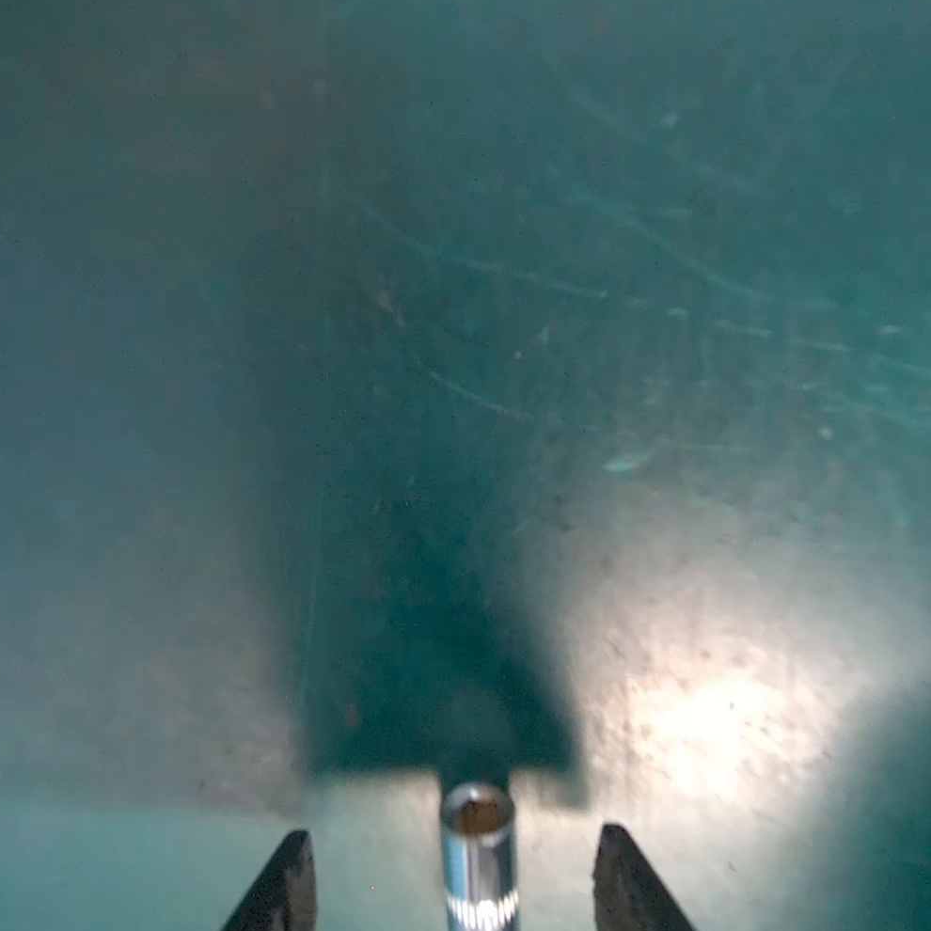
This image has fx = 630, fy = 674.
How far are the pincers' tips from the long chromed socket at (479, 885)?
1.1cm
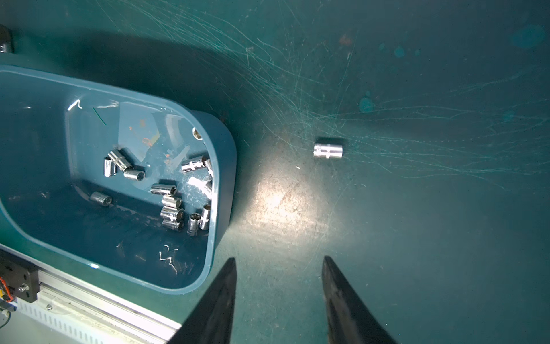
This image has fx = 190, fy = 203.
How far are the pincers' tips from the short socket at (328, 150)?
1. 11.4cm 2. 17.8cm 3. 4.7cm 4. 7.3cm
1. 11.4cm
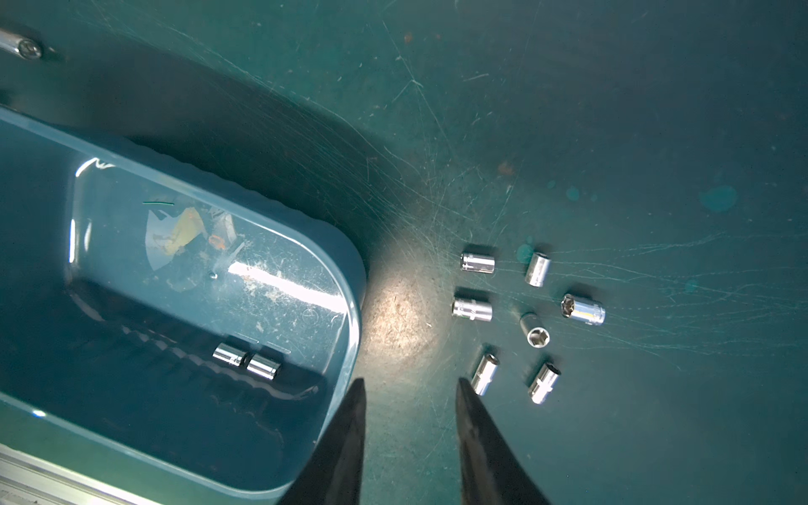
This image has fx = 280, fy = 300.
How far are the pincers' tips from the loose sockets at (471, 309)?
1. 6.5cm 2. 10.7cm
2. 10.7cm
